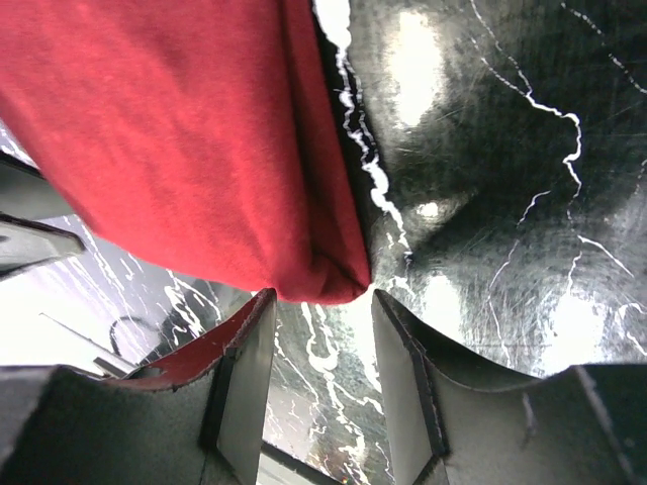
the point at (322, 451) vs the point at (204, 402) nearer - The point at (204, 402)
the point at (596, 382) camera distance - 33 millimetres
line length the point at (447, 329) to the point at (398, 99) - 91 millimetres
3D distance between the point at (425, 66) and the point at (204, 402) - 93 millimetres
the point at (425, 66) distance from lens - 102 millimetres
